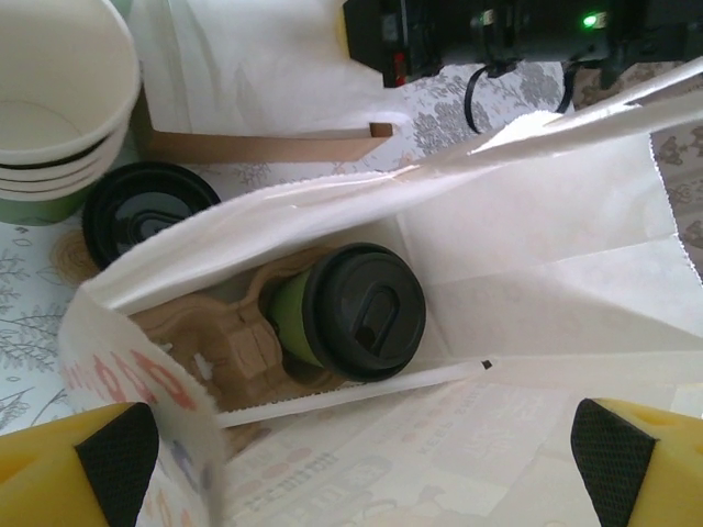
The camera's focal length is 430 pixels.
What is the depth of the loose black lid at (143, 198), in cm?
28.4
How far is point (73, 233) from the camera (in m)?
0.287
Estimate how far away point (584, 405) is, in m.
0.090
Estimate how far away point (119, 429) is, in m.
0.082
